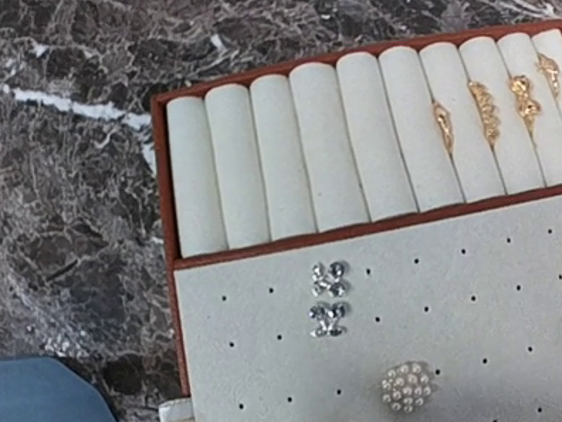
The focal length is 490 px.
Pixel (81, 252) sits 18.0 cm from the camera.
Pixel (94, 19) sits 20.9 cm from the camera.
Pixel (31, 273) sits 18.2 cm from the camera.
